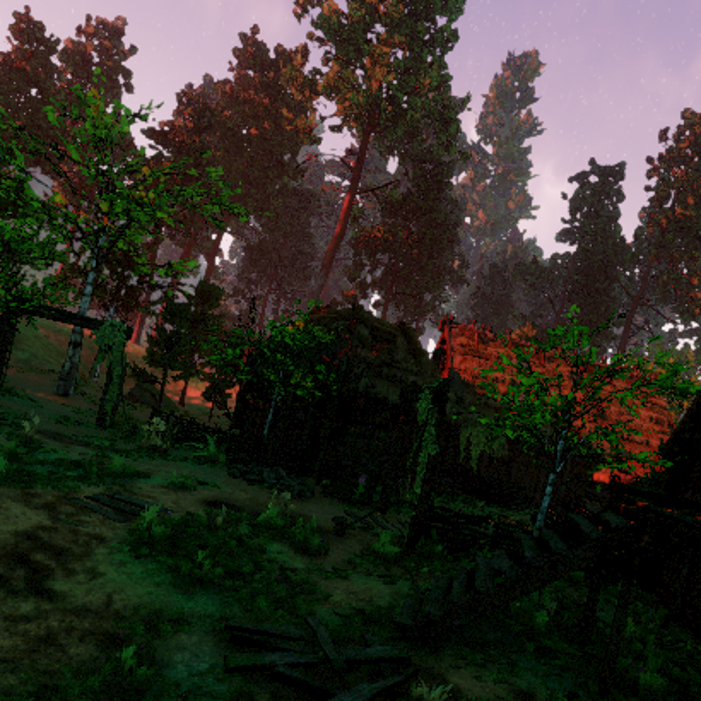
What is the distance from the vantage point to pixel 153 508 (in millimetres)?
8306

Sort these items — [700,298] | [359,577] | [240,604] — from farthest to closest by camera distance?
[700,298] > [359,577] > [240,604]

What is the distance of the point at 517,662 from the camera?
6.15 metres

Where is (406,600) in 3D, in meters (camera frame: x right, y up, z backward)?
(0.78, -3.47, -7.18)

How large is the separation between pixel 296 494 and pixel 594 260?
56272 millimetres

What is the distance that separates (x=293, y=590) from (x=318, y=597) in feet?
1.42

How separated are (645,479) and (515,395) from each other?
17.6ft

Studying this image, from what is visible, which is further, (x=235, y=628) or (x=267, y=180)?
(x=267, y=180)

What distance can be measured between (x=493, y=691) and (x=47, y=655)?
4359 millimetres

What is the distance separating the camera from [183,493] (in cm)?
1202

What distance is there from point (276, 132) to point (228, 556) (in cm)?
6401

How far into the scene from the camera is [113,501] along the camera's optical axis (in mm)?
9929

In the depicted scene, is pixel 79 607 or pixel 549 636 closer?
pixel 79 607

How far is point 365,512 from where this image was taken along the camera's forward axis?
1445 cm

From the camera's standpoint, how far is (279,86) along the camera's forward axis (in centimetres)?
6470

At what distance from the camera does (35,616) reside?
5708 millimetres

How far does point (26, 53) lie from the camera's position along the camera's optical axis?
5331 cm

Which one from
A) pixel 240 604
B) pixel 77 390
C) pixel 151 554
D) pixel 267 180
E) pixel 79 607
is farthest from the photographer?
pixel 267 180

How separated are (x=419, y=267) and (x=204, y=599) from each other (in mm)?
54852

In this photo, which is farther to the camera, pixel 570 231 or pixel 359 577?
pixel 570 231

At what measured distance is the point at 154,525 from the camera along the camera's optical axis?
8282 millimetres

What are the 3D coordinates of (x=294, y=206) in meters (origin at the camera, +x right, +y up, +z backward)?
(-6.04, 16.61, -68.00)

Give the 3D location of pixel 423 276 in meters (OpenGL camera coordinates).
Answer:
(8.36, 7.98, -61.29)
